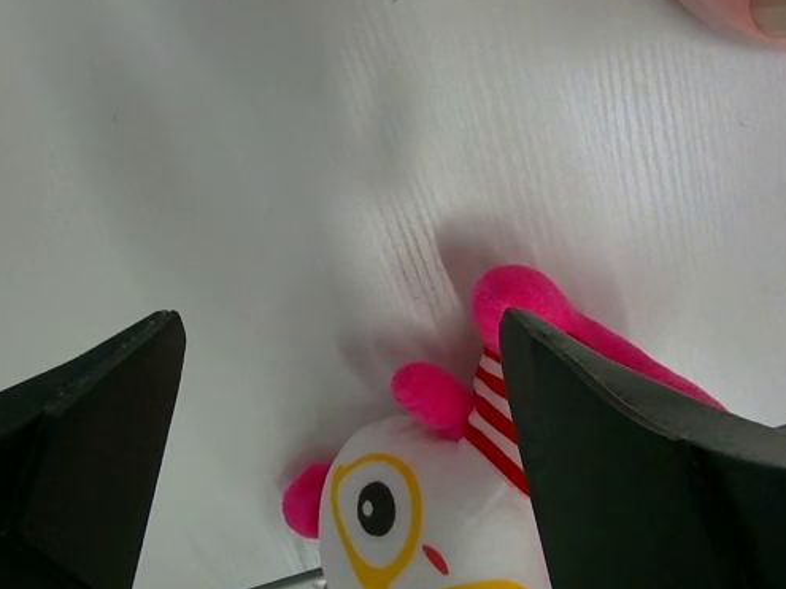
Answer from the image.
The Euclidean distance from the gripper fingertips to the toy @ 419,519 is 13.6 centimetres.
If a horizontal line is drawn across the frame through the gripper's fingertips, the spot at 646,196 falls above it.
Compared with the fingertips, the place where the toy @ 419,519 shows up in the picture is lower.
